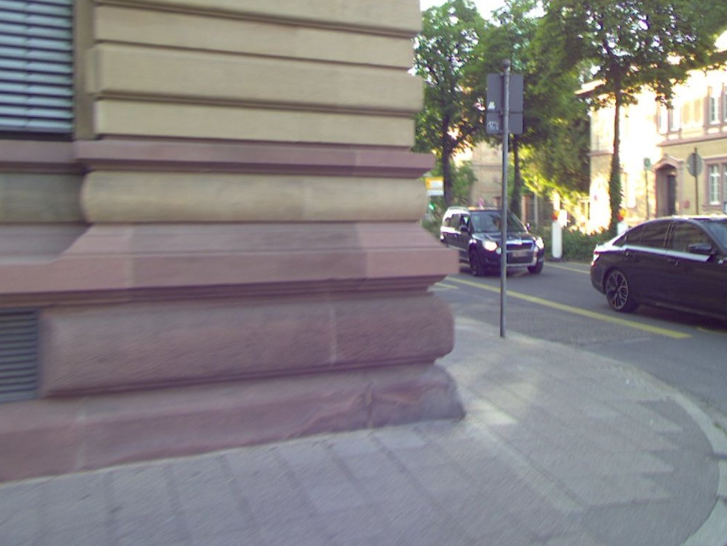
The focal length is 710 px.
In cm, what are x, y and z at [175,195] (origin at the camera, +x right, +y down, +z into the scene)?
(-113, -46, 439)

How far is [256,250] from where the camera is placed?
442cm

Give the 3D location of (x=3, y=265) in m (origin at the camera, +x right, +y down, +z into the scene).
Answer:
(-1.89, -0.05, 3.95)

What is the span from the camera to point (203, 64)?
441 cm

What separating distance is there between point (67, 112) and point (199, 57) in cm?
95

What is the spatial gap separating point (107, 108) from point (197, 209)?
0.77m

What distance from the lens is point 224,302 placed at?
4.43 meters

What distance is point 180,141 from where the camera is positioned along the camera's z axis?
4.35 m

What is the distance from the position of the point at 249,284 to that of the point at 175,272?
18.3 inches

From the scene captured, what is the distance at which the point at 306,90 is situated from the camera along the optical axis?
465cm

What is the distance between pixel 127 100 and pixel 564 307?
27.6ft

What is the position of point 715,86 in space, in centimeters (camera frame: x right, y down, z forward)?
(2038, -1032, 3904)

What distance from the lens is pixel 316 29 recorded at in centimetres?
471

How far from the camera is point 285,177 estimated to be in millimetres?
4635

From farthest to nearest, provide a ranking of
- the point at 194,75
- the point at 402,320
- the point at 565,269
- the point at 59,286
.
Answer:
the point at 565,269
the point at 402,320
the point at 194,75
the point at 59,286

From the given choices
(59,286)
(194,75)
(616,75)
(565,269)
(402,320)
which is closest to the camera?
(59,286)

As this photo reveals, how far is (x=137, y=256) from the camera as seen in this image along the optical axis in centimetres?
418

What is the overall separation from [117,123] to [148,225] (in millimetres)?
611

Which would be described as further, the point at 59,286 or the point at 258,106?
the point at 258,106

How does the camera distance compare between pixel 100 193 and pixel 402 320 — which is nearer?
pixel 100 193

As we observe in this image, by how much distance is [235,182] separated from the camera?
4.49m

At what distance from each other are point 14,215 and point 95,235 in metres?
0.63

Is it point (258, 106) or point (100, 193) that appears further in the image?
point (258, 106)
